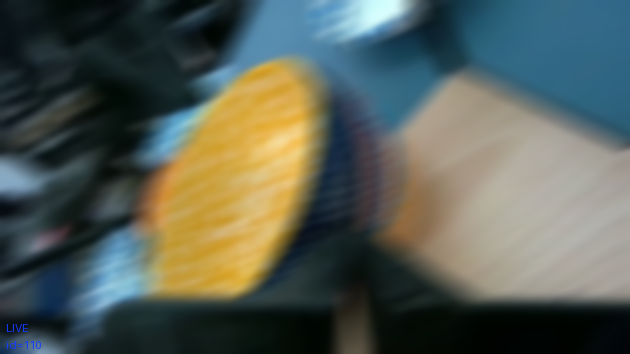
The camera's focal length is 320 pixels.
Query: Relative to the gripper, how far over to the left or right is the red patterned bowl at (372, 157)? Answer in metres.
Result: right by 0.011
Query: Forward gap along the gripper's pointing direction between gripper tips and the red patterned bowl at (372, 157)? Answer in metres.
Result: 0.026
